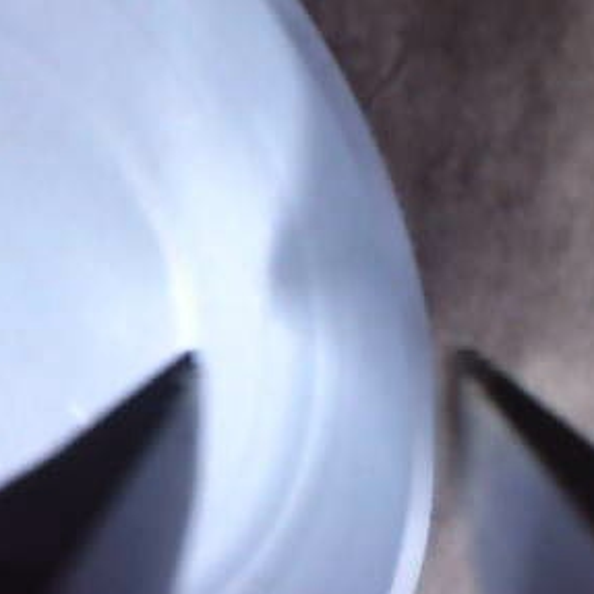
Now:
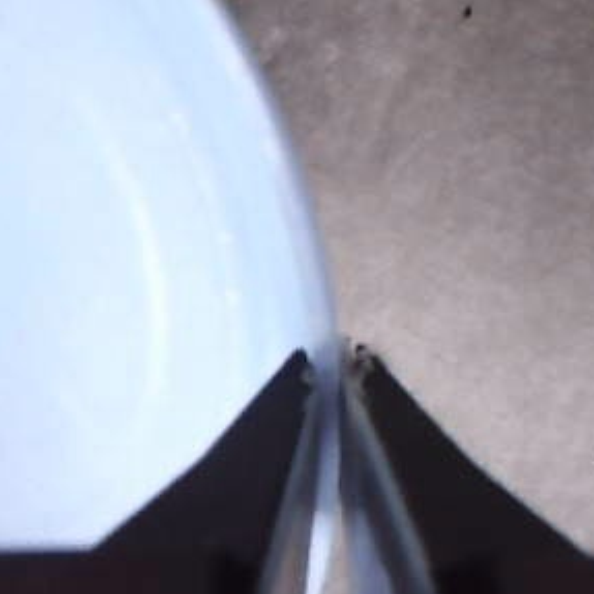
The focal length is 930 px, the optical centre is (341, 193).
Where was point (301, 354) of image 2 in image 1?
on the gripper
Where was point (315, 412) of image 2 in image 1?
on the gripper
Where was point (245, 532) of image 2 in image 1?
on the gripper
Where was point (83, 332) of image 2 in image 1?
out of view
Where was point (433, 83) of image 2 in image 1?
out of view
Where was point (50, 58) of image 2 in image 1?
out of view
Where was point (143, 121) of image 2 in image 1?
out of view
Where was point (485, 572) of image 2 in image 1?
on the gripper
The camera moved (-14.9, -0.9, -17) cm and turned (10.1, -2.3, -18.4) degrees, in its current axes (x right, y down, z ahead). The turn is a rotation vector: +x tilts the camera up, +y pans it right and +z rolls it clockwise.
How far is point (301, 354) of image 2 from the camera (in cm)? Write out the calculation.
Match in image 1: it moves with the camera, so can't triangulate
Depth ≈ 12.7 cm
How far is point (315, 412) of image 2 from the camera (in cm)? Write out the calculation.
Match in image 1: it moves with the camera, so can't triangulate
Depth ≈ 11.2 cm
